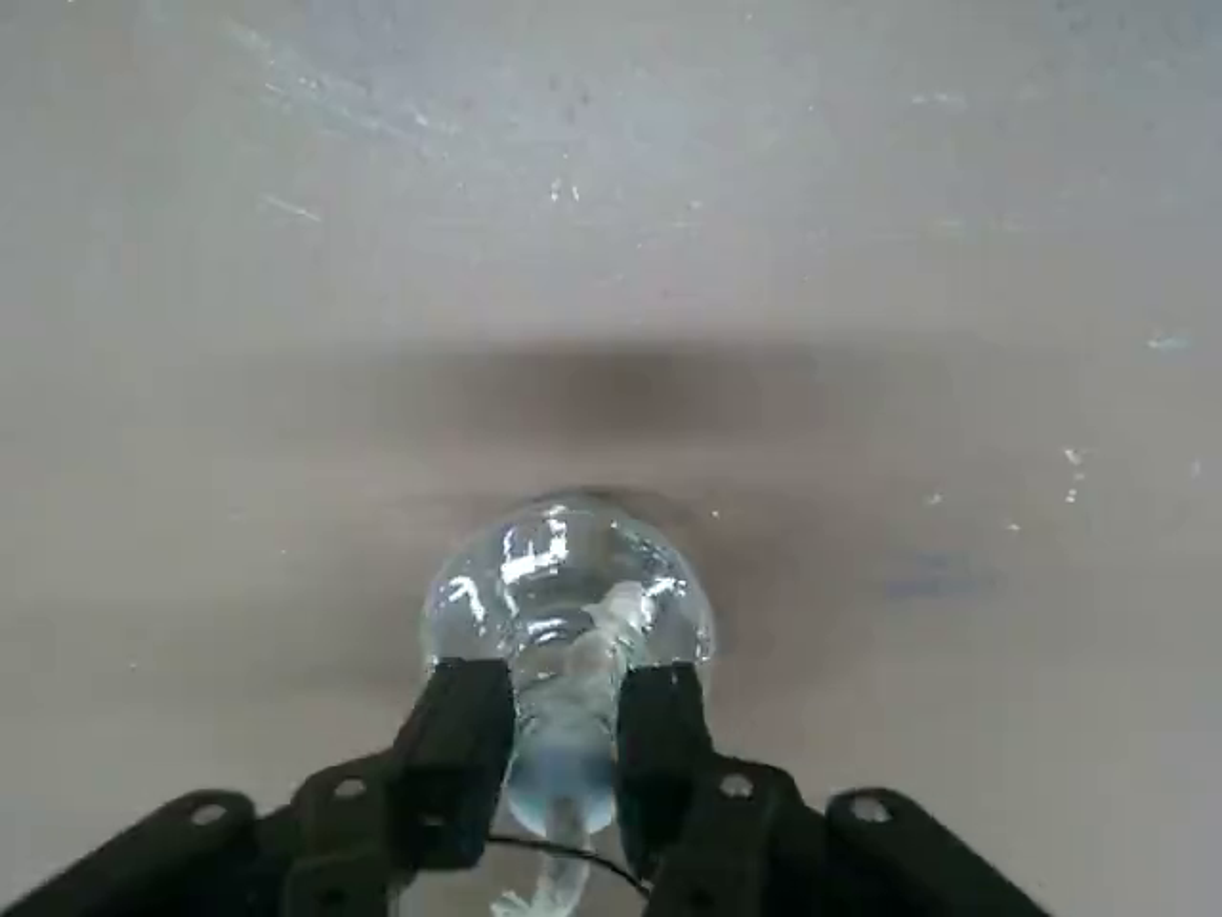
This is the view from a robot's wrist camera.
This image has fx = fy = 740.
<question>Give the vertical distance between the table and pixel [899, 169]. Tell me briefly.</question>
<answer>It's 0.0 cm up.</answer>
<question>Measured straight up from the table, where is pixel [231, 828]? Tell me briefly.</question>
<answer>It's 14.3 cm up.</answer>
